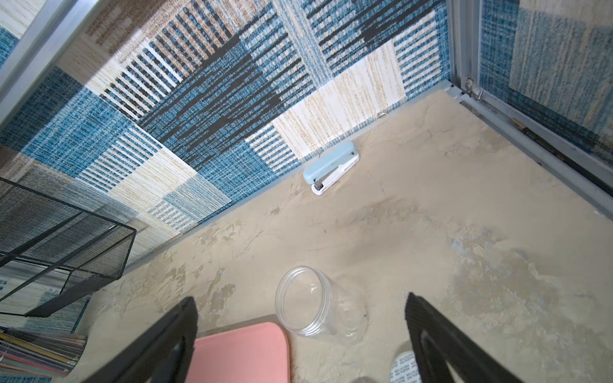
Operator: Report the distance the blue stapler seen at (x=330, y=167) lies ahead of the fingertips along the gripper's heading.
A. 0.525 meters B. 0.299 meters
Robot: B
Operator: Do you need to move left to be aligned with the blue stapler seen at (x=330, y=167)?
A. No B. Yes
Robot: A
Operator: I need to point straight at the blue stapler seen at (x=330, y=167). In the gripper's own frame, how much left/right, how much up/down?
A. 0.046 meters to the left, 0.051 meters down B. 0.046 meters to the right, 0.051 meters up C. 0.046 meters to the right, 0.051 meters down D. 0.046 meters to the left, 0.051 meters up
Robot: C
